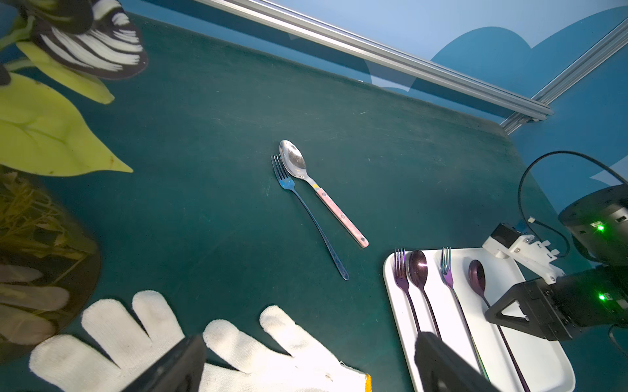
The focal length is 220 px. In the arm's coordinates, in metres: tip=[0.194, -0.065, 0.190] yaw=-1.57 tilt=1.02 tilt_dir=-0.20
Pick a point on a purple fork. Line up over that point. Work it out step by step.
Purple fork: pixel (401, 271)
Going straight down, the gripper lands at: (259, 339)
Error right in the picture: about 0.203 m
Error up in the picture: about 0.083 m
Picture right, in the arm's axes = (cos(yaw), sin(yaw)) = (cos(-1.57), sin(-1.57)) = (0.001, -1.000)
Picture up, in the arm's axes = (-sin(yaw), cos(yaw)) = (1.000, 0.001)
Move = error right * picture right + error up * picture up = 0.203 * (0.001, -1.000) + 0.083 * (1.000, 0.001) = (0.083, -0.203) m
Target = tip + move = (0.194, -0.065) + (0.083, -0.203) = (0.277, -0.268) m
Distance to move = sqrt(0.083^2 + (-0.203)^2) = 0.219 m
Already lined up (within 0.02 m)? 0.219 >= 0.02, so no
